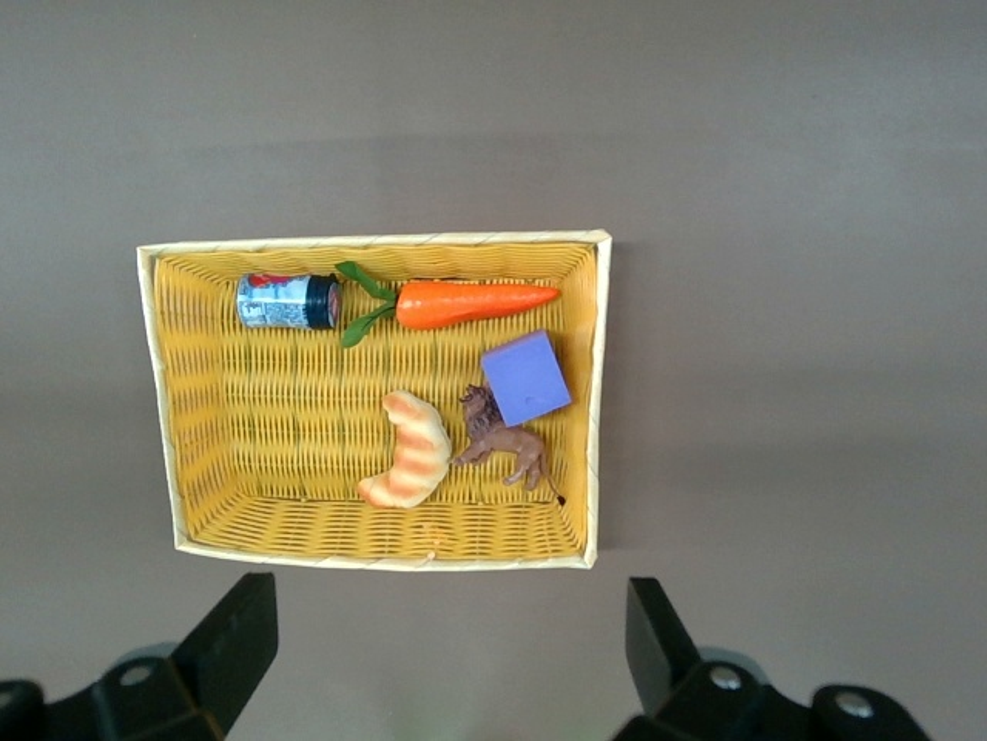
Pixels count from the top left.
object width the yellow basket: 38.5 cm
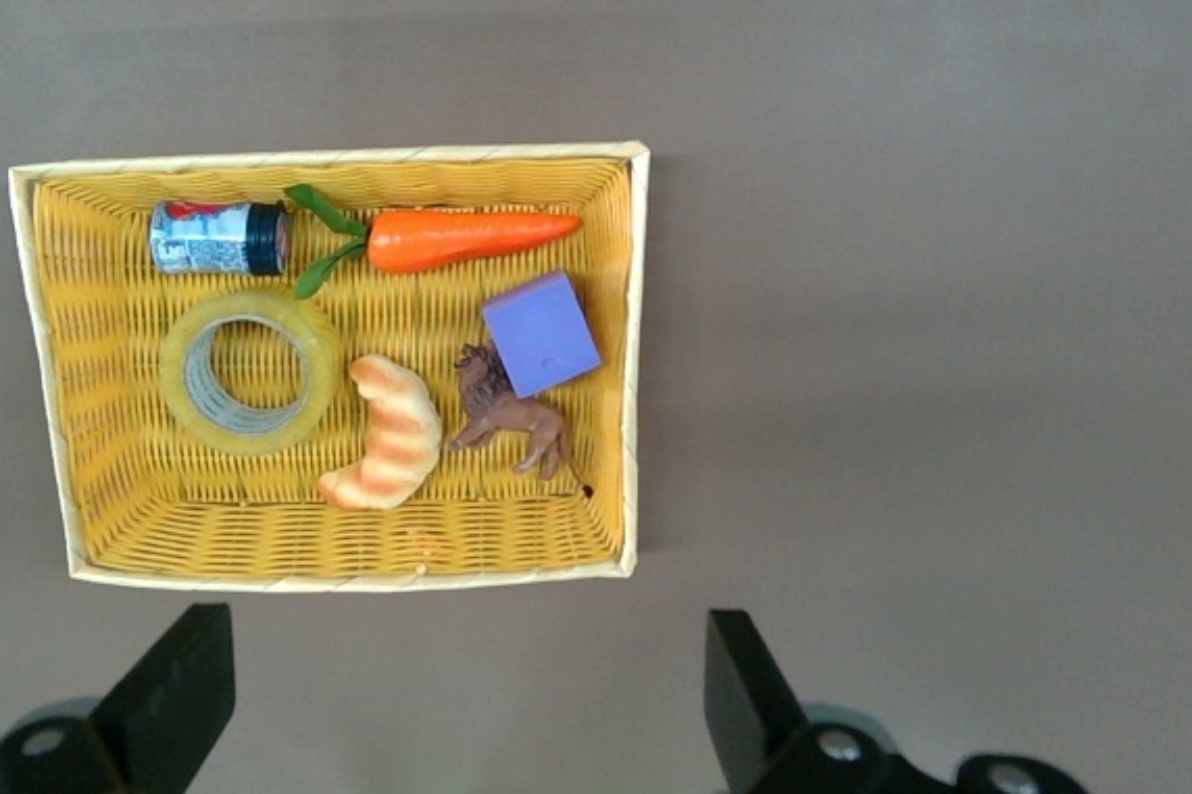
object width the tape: 11.6 cm
